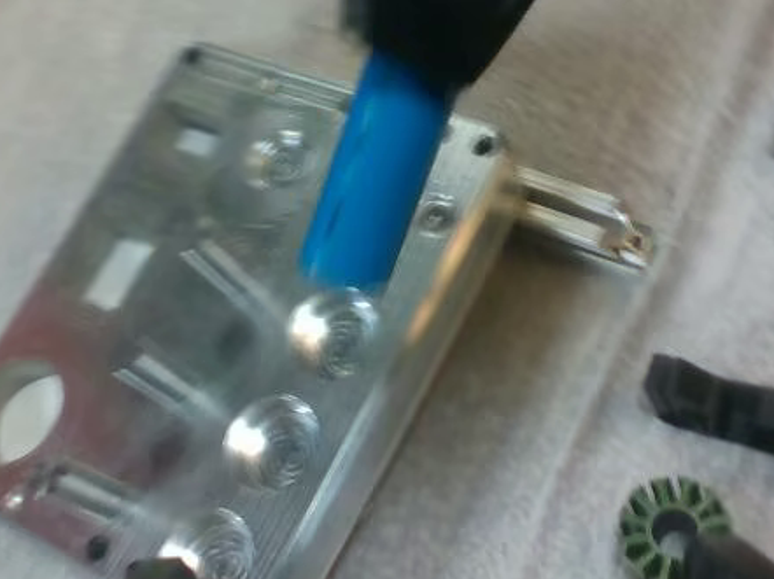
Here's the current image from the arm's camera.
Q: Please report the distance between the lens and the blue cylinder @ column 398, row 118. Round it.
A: 17 centimeters
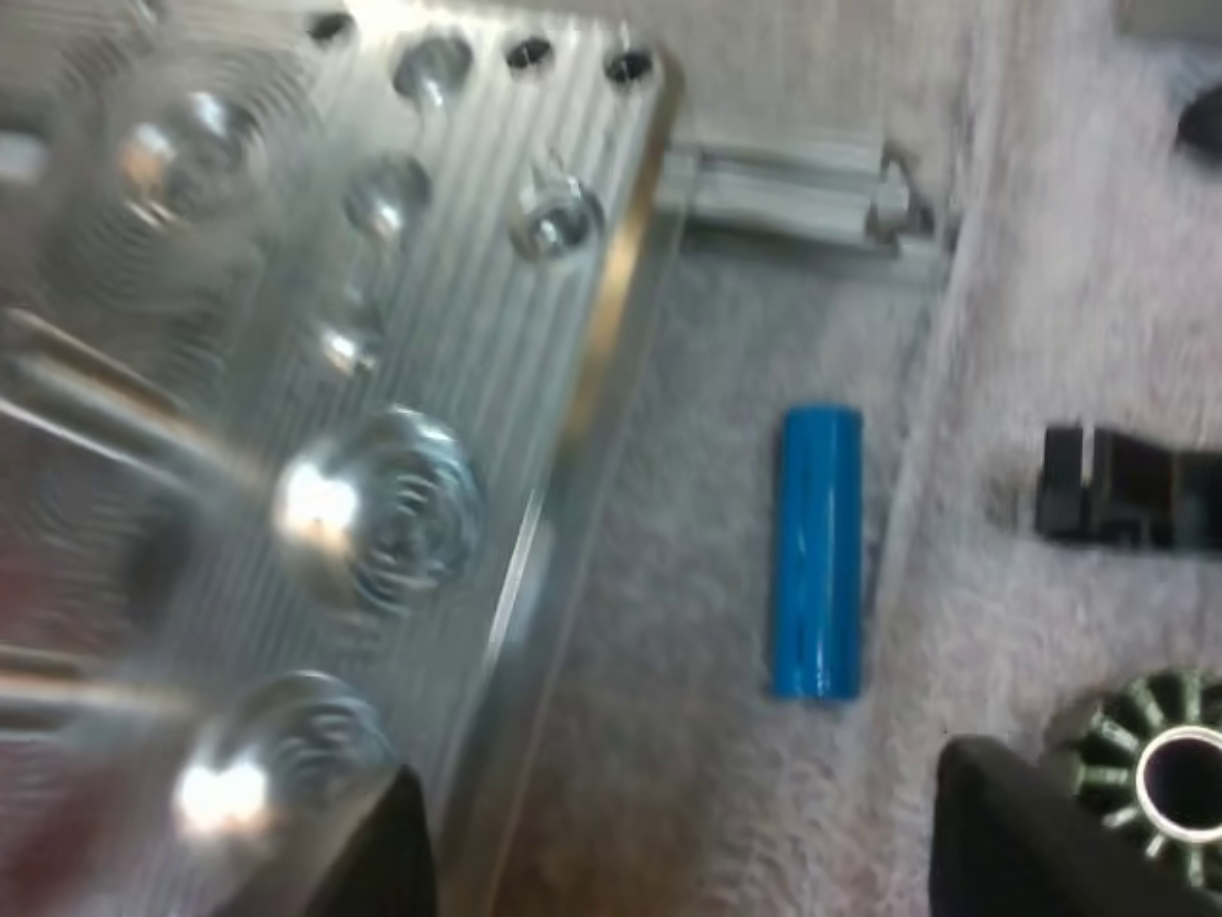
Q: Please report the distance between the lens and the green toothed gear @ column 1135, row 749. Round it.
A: 20 centimeters
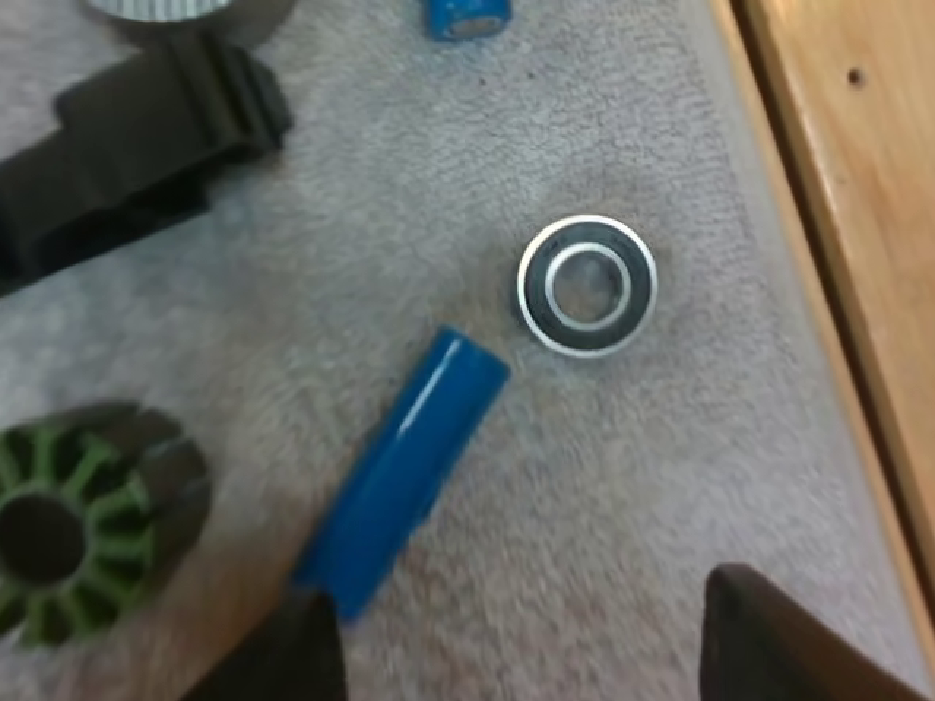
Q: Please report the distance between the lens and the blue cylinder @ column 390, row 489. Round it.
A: 18 centimeters
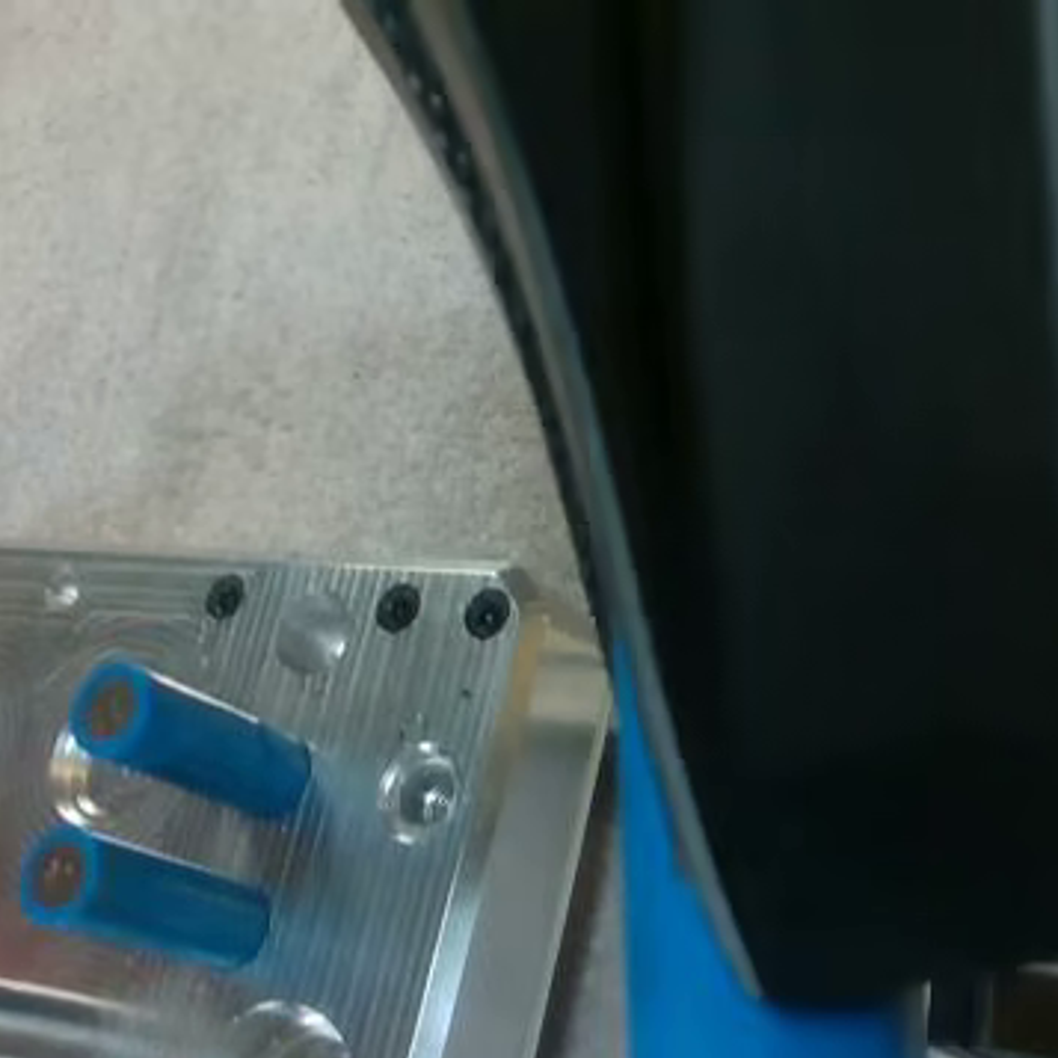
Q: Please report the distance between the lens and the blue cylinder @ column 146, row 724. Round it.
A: 31 centimeters
